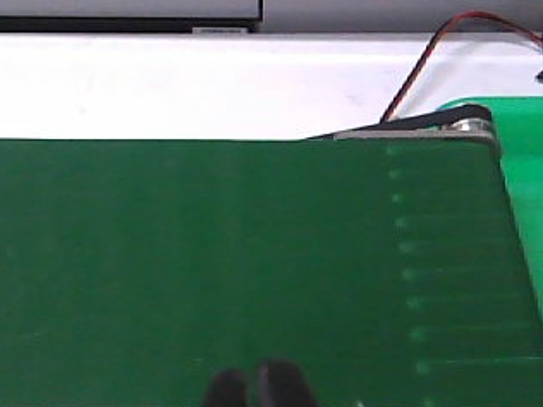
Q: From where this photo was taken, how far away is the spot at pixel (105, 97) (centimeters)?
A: 53.5
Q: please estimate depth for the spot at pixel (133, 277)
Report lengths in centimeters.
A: 35.0
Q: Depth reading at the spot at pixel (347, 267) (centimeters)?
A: 35.4
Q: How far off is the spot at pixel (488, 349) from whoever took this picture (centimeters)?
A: 32.5
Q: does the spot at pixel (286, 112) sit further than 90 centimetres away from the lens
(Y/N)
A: N.
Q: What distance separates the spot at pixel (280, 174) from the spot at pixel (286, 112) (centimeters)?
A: 14.1
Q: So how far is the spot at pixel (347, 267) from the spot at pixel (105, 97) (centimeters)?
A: 24.5
